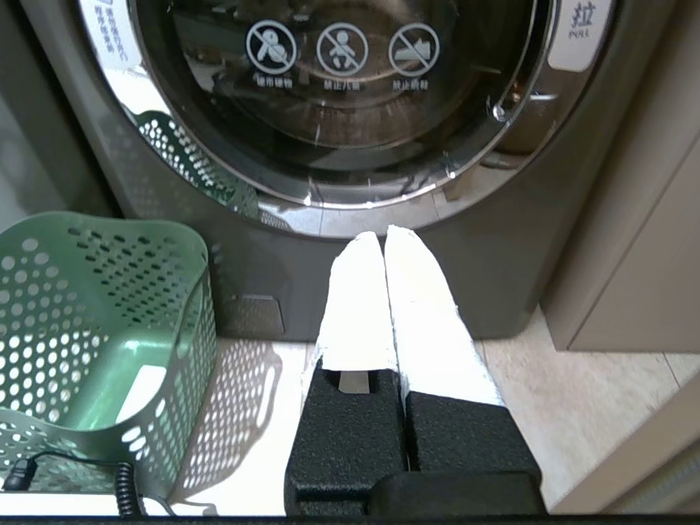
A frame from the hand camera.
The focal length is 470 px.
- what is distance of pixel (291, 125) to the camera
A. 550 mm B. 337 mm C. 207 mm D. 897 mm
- A.
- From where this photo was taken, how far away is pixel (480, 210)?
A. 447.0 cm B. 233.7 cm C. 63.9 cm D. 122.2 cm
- C.
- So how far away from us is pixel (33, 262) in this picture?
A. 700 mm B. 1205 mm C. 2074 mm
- A.
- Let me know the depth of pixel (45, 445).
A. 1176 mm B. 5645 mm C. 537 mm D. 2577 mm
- C.
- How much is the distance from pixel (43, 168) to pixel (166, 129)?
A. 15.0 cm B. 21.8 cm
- B.
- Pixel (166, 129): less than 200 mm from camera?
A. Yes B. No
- B.
